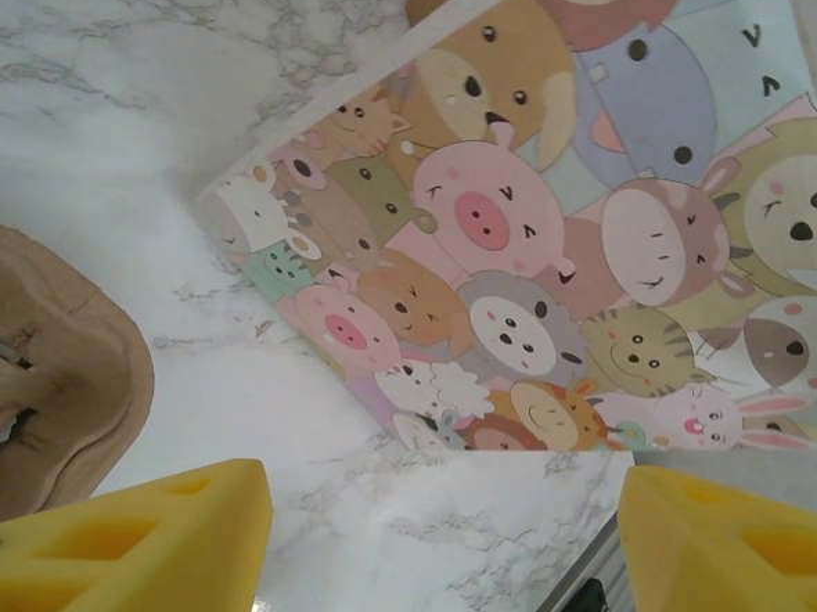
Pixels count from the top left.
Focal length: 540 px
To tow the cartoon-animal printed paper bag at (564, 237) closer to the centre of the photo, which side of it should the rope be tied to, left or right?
Left.
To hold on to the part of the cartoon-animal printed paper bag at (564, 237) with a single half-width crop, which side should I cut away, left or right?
Left.
